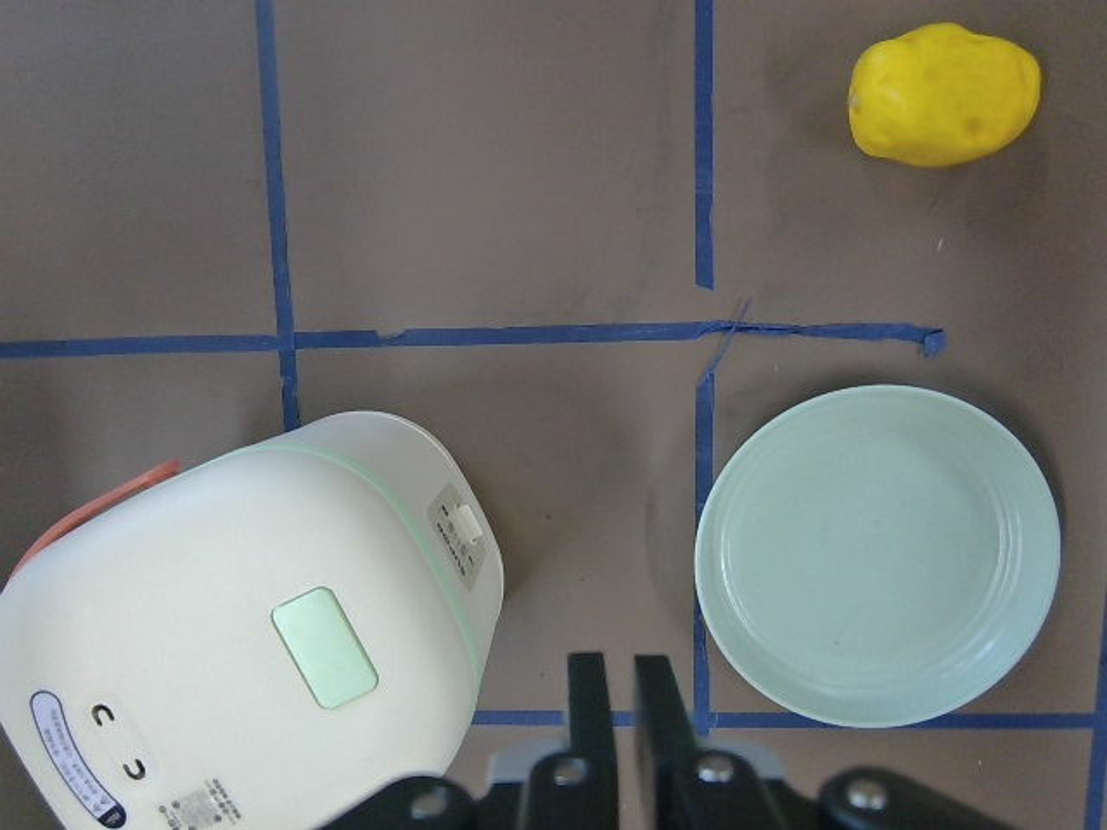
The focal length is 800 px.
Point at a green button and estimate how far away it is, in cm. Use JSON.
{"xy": [313, 626], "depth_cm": 30.4}
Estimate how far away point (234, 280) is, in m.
0.475
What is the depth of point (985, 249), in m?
0.448
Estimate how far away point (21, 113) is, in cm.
46.6
